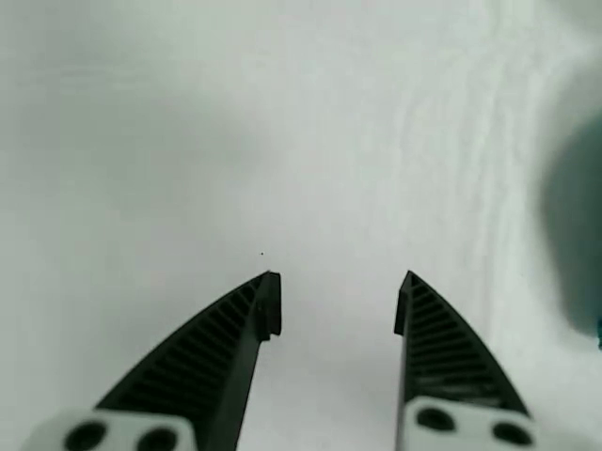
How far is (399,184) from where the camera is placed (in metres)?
0.201

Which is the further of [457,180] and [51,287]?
[51,287]

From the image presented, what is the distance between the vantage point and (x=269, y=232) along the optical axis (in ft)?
0.727

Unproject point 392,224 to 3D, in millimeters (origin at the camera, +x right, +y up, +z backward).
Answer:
(45, 1, -206)

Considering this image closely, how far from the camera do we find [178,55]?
0.688 feet

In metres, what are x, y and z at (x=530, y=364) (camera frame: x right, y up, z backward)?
(0.111, -0.067, -0.206)

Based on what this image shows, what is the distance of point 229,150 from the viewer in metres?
0.216

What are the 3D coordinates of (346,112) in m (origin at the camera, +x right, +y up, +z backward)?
(0.021, 0.053, -0.199)

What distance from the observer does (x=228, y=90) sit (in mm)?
208

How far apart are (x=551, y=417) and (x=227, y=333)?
0.190 meters

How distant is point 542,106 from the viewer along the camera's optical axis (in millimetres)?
180

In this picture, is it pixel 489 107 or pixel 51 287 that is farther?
pixel 51 287

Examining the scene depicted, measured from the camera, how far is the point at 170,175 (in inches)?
8.91

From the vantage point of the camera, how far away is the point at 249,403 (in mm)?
249

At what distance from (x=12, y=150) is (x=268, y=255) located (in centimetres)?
16.1

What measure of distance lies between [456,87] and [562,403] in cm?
16.0

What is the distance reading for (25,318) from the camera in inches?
10.71

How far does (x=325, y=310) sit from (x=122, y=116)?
0.486 ft

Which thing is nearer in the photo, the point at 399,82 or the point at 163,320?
the point at 399,82

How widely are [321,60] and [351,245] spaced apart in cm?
8.9

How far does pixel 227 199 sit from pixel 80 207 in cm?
9.0
